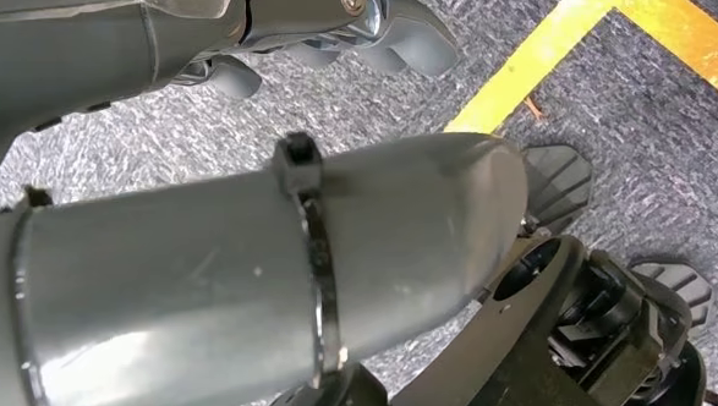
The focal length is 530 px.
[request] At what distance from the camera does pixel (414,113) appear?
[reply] 0.658 m.
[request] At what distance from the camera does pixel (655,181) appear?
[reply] 0.591 m.
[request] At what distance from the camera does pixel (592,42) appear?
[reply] 0.571 m.
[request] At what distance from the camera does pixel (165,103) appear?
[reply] 0.786 m.
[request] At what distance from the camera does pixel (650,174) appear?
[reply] 0.590 m.
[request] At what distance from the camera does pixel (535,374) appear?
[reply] 0.212 m.
